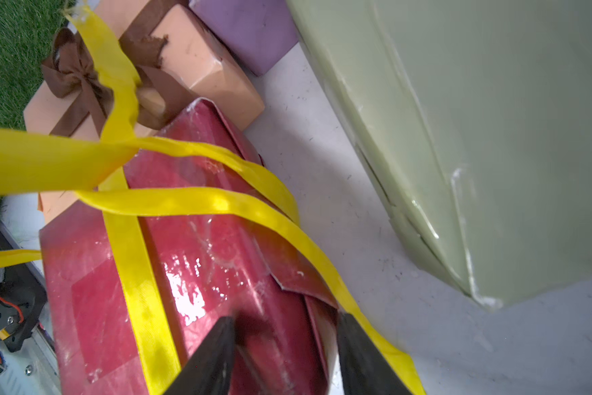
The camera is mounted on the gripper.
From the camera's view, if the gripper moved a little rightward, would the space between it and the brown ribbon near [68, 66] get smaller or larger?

larger

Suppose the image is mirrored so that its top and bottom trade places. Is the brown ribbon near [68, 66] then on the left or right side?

left

